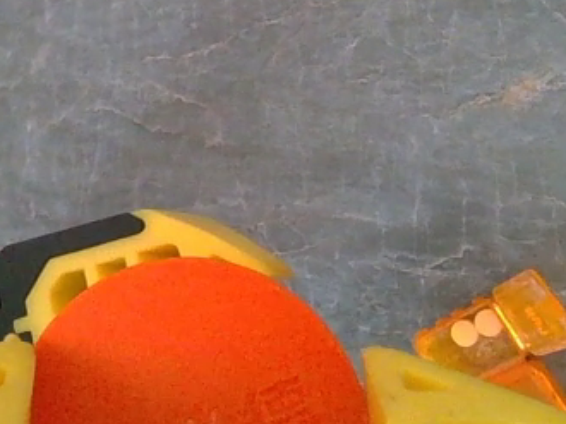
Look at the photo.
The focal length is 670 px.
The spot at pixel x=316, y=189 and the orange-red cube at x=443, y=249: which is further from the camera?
not in the image
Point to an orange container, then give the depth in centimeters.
x=498, y=325, 30 cm
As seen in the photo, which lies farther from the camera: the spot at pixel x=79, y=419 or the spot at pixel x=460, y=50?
the spot at pixel x=460, y=50
